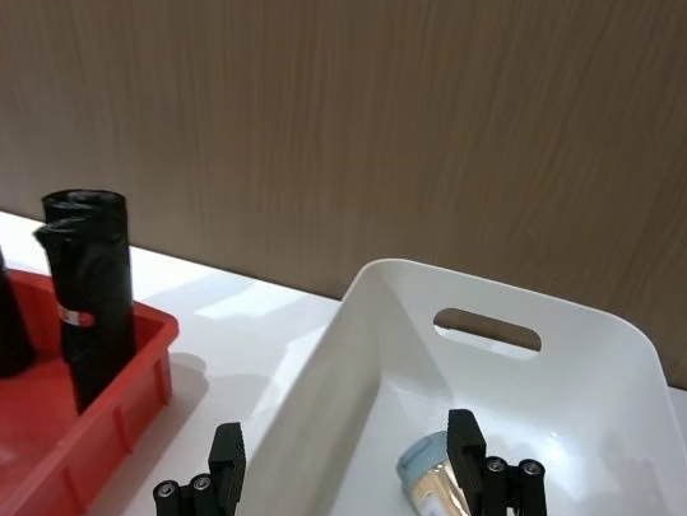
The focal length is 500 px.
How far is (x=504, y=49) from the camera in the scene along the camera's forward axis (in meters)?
0.354

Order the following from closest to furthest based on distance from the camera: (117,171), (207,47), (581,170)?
(581,170) < (207,47) < (117,171)

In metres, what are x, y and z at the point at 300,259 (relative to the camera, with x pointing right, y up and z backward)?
(-0.043, -0.002, -0.501)

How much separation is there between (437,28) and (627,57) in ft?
0.415

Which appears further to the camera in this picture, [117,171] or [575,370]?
[117,171]

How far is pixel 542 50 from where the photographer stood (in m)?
0.347

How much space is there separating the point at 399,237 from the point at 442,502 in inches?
9.11

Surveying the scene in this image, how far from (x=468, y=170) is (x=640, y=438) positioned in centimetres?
22.3

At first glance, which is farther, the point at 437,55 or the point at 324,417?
the point at 437,55

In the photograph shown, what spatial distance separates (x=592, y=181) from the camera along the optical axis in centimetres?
38.1

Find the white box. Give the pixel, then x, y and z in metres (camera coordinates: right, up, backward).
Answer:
(592,389), at (0.174, -0.092, -0.350)

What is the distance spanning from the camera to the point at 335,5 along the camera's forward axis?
0.371 metres

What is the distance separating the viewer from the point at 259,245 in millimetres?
506

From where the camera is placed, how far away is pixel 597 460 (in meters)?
0.335

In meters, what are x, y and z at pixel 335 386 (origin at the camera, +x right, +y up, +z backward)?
(-0.005, -0.087, -0.336)

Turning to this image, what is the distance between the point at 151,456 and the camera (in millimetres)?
341

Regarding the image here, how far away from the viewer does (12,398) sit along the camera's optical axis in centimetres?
36.3

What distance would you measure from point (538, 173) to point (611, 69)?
84 mm
